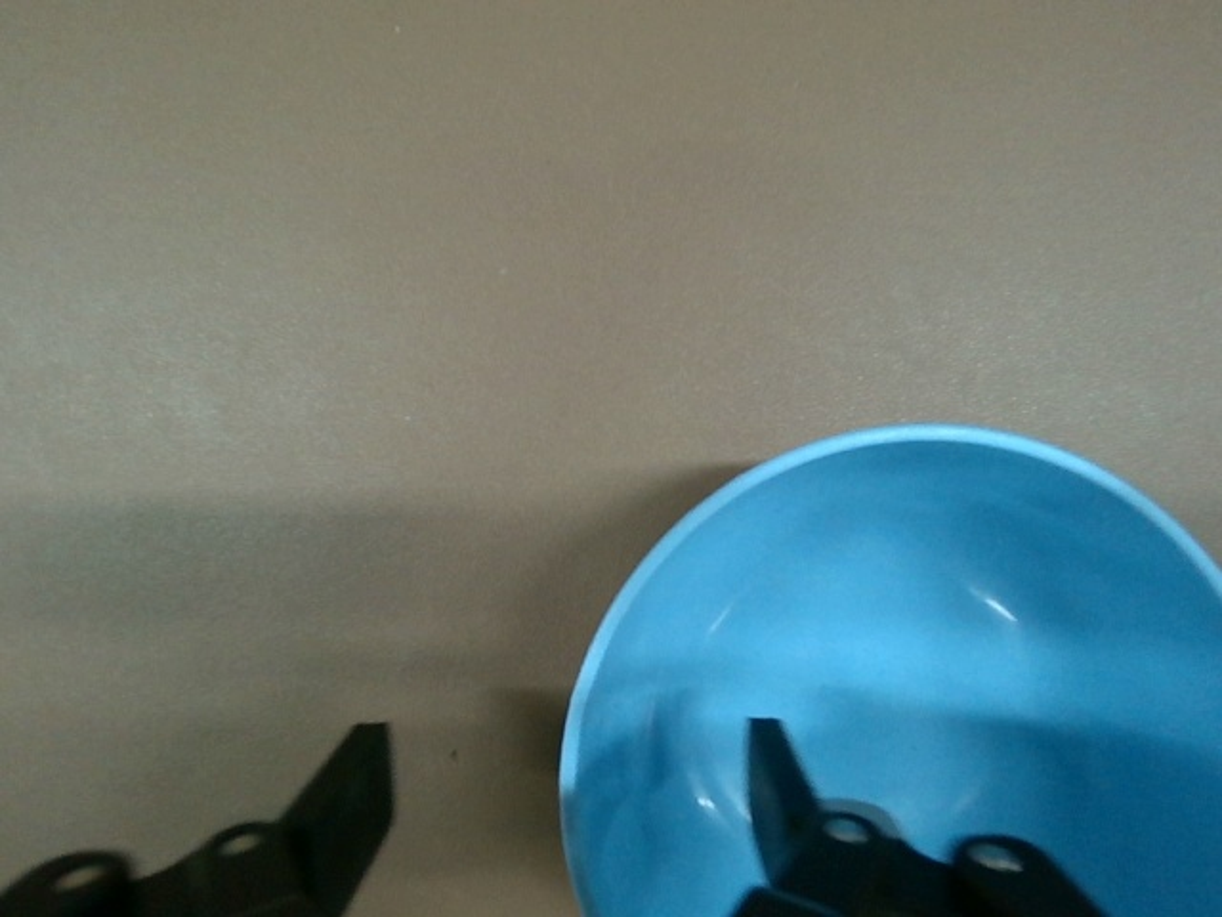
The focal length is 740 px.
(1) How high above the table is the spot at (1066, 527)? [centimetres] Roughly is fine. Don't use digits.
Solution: Four centimetres.
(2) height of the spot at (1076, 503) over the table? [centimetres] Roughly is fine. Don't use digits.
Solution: Five centimetres.
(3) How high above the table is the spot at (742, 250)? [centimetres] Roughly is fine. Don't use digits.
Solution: Zero centimetres.
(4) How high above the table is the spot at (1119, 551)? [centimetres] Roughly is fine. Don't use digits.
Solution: Four centimetres.
